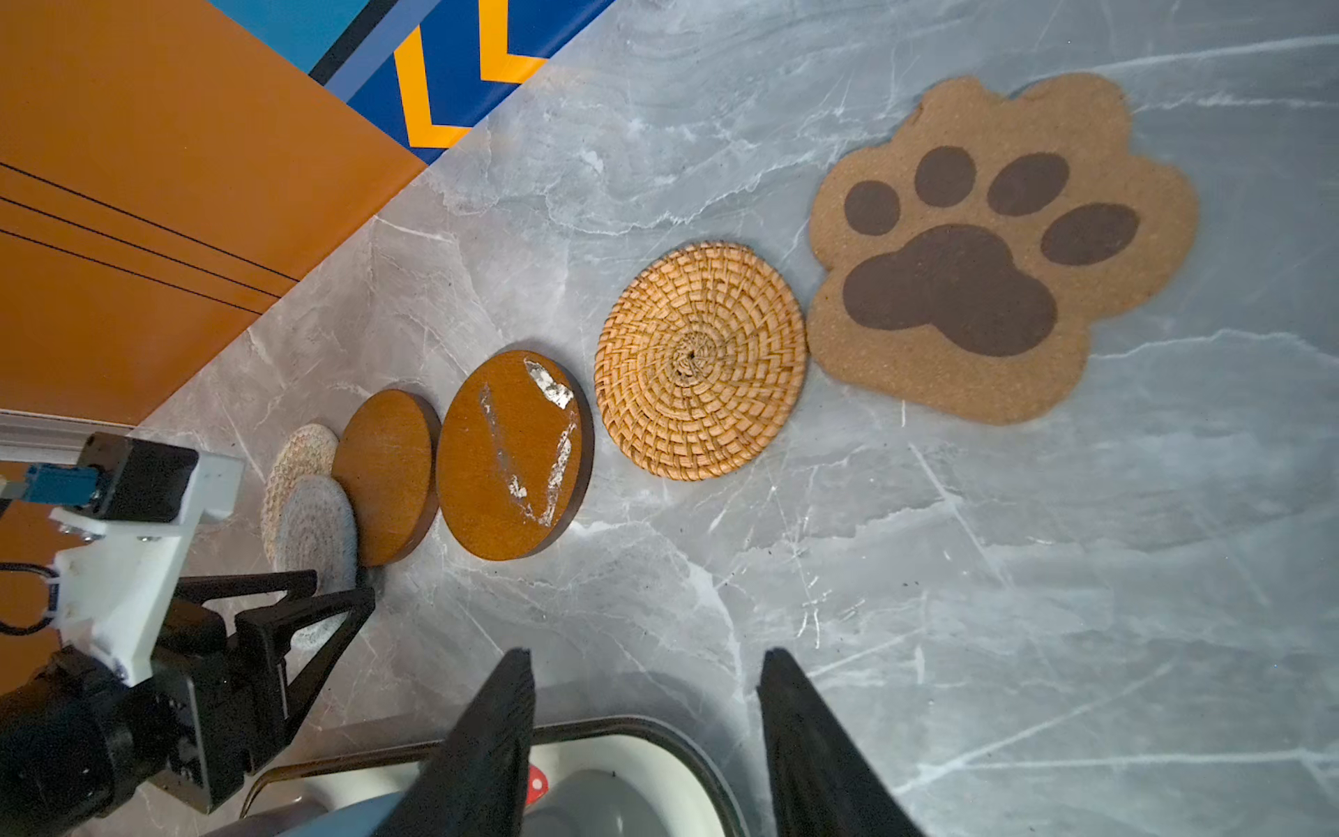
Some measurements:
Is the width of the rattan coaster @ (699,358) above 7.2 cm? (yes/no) Yes.
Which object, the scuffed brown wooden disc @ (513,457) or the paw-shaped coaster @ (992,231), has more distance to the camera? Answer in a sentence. For the scuffed brown wooden disc @ (513,457) versus the paw-shaped coaster @ (992,231), the deeper object is the scuffed brown wooden disc.
